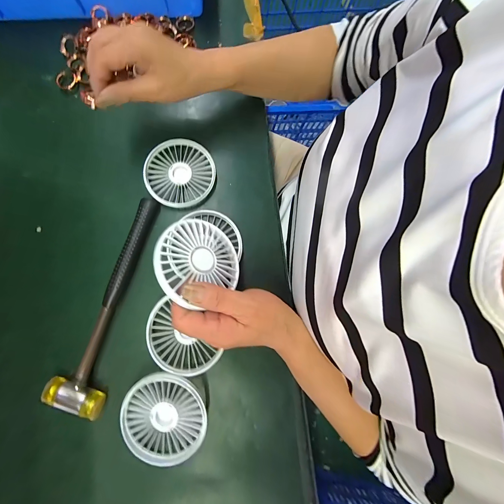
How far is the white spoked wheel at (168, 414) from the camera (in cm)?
26.8
